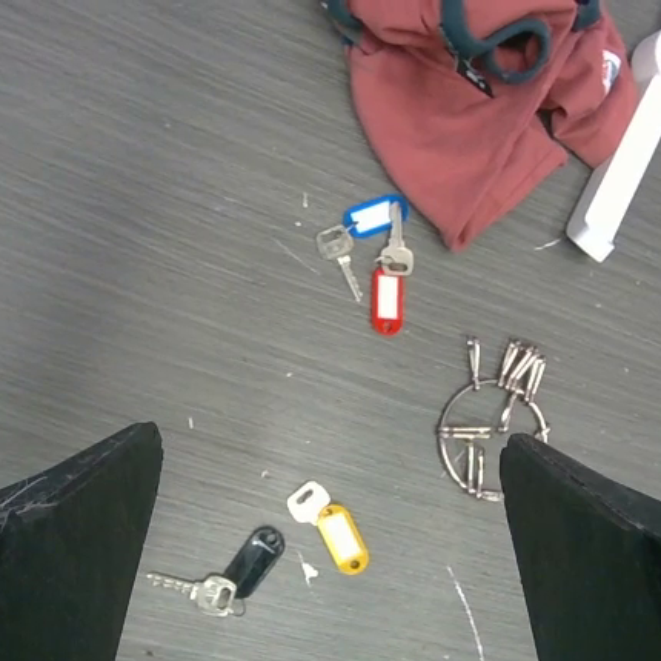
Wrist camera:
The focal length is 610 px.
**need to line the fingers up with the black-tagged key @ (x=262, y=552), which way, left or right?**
Left, that's it.

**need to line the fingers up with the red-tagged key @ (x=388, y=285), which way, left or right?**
Right, that's it.

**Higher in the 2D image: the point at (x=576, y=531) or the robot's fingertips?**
In the 2D image, the robot's fingertips appear higher than the point at (x=576, y=531).

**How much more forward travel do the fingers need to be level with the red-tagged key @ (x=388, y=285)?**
227 mm more.

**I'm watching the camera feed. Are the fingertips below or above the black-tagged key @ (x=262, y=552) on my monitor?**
The fingertips appear above the black-tagged key @ (x=262, y=552) in the image.

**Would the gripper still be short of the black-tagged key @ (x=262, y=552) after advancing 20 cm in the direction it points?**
No

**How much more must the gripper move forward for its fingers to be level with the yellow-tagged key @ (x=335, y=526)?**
Something like 87 mm.

